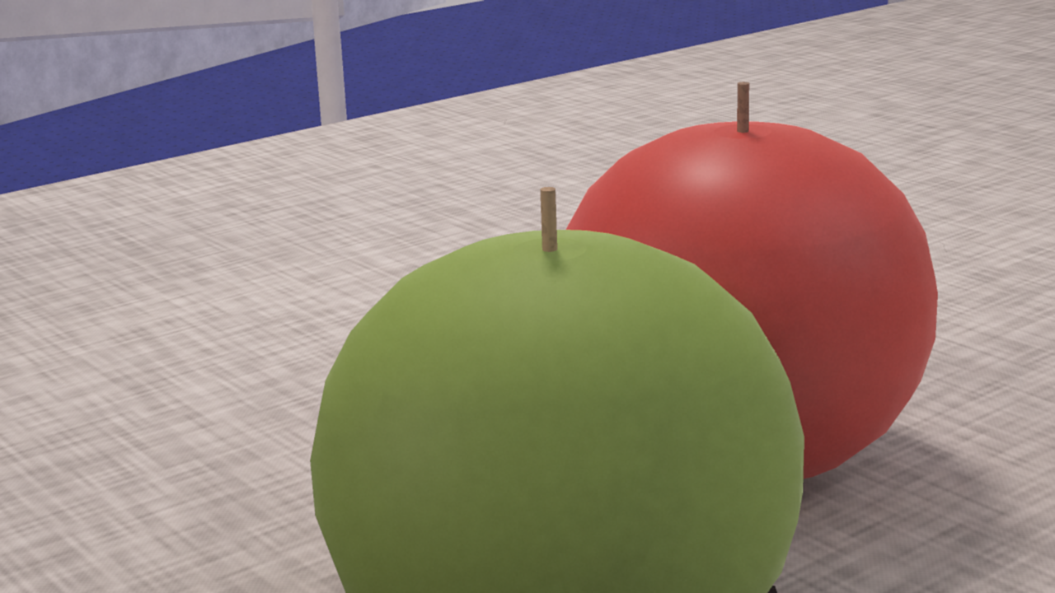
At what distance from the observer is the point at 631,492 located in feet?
0.80

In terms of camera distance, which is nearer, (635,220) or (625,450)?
(625,450)

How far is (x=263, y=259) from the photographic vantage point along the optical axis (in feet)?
1.69

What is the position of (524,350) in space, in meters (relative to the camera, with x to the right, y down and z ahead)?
(0.000, 0.008, 0.247)

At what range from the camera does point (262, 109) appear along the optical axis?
4345 millimetres

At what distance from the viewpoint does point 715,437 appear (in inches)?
9.79

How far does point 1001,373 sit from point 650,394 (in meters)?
0.19

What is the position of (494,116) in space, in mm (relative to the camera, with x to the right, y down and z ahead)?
(-14, -73, 672)

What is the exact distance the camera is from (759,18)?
5.23m

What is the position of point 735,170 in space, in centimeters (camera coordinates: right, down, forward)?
(4.1, -2.5, 32.9)

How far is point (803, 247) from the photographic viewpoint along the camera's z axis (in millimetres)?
319

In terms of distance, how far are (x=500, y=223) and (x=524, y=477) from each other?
30.2 cm

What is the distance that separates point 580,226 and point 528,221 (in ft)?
0.65

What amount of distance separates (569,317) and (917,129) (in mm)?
409

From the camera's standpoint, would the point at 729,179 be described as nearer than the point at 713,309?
No

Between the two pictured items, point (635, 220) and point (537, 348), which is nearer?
point (537, 348)

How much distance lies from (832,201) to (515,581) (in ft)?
0.39

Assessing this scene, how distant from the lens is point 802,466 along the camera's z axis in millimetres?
275

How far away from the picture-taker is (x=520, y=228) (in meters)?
0.53

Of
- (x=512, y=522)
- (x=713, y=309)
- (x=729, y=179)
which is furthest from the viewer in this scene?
(x=729, y=179)

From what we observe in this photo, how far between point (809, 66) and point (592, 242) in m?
0.49

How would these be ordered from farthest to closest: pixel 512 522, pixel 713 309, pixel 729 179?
pixel 729 179, pixel 713 309, pixel 512 522

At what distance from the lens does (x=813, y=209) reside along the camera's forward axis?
0.32 m
